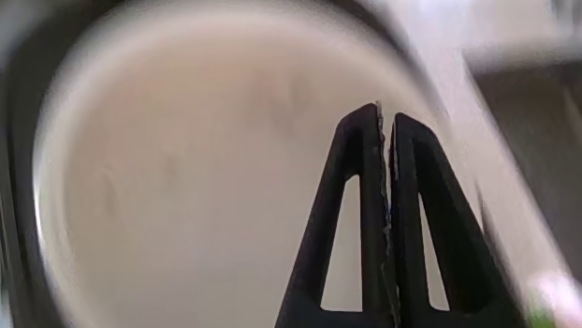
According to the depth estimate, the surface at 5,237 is 26.8 centimeters from the camera.
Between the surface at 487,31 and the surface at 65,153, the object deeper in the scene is the surface at 487,31.
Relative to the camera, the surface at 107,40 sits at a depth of 29.3 centimeters.
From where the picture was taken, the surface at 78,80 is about 28.6 centimeters away.
